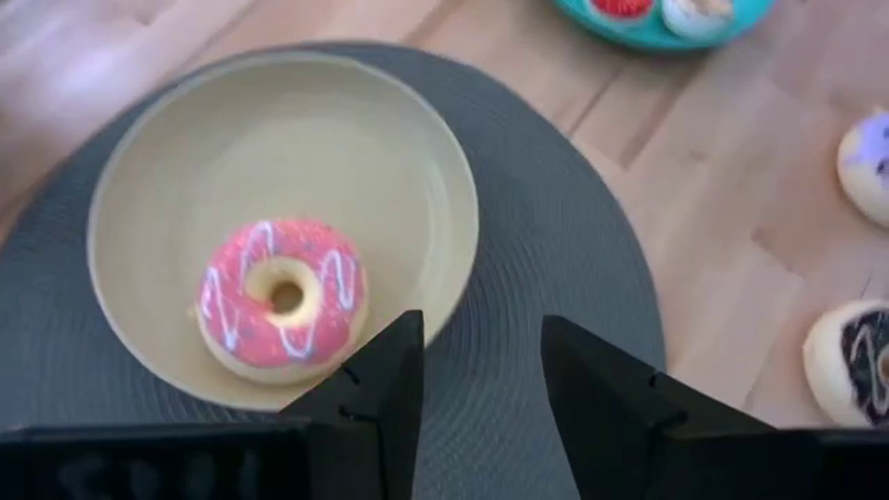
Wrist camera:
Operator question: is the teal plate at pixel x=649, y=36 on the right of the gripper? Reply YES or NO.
YES

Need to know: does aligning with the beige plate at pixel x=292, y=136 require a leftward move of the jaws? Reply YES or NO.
YES

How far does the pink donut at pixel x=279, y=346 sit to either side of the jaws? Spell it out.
Left: four inches

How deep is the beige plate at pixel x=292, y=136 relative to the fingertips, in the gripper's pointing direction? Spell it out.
Seven inches

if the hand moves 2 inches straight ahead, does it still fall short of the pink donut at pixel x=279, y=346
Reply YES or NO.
YES

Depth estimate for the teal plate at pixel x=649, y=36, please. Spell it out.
Twelve inches

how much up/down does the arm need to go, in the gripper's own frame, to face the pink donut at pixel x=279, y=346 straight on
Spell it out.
Down: two inches

